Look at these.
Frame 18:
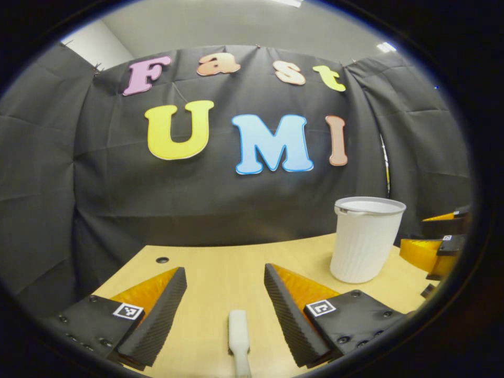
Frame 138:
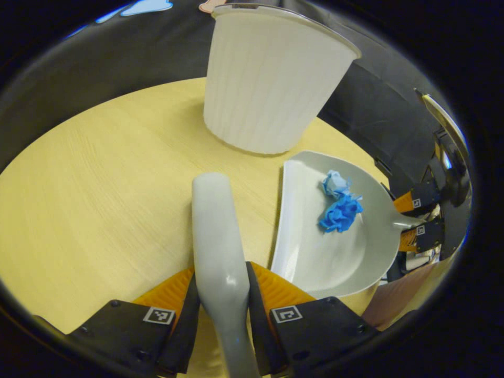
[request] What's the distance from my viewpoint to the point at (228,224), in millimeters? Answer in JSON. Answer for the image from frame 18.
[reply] {"value_mm": 814}
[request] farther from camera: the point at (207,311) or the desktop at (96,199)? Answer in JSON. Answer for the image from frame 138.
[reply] {"value": "desktop at (96,199)"}
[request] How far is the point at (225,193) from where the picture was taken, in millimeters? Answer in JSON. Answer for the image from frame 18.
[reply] {"value_mm": 802}
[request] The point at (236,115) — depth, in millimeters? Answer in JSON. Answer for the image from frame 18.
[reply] {"value_mm": 807}
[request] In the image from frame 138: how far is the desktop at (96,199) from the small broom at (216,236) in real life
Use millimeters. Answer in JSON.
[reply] {"value_mm": 167}
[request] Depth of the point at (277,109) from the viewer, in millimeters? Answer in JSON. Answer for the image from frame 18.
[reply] {"value_mm": 841}
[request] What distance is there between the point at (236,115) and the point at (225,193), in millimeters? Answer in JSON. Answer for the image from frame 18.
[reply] {"value_mm": 466}
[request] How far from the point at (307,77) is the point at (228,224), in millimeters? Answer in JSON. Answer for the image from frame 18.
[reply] {"value_mm": 1185}
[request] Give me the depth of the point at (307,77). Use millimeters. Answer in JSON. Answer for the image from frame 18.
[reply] {"value_mm": 870}
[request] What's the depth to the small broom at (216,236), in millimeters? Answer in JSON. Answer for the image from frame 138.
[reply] {"value_mm": 106}
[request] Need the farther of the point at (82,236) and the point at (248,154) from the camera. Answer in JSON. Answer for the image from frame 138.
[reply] {"value": "point at (248,154)"}
